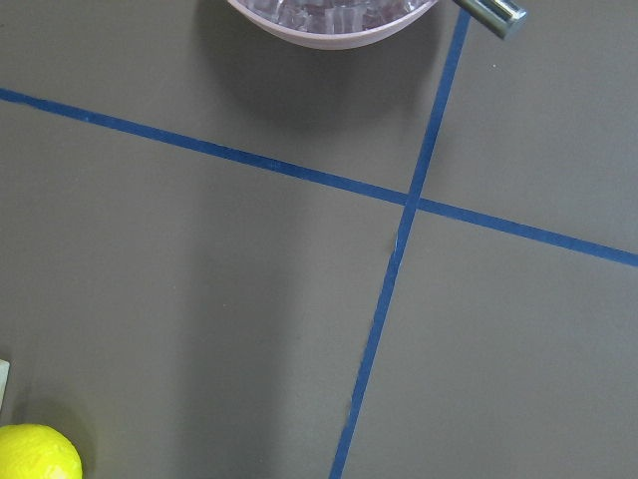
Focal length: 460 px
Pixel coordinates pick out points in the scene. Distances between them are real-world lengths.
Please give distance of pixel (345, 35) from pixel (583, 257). 26.9 cm
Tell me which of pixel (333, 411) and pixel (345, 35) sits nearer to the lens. pixel (345, 35)
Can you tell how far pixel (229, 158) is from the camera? 39.6 cm
